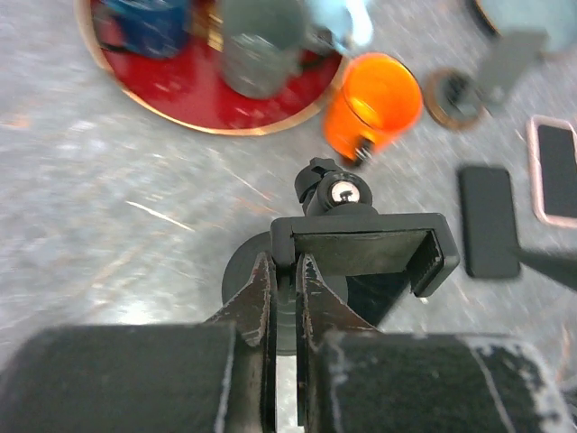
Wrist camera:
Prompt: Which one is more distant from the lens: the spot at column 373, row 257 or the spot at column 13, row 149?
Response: spot at column 13, row 149

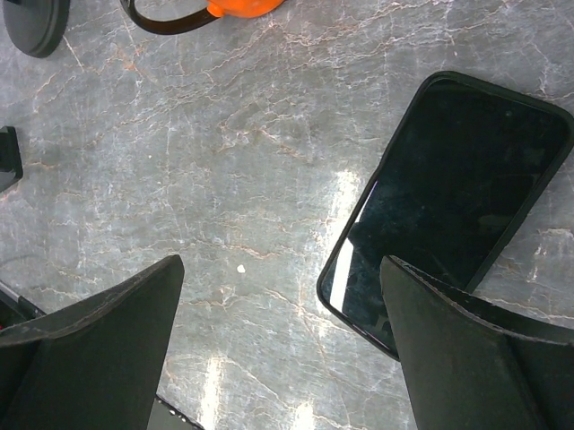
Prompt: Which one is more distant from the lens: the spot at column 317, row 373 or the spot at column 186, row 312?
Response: spot at column 186, row 312

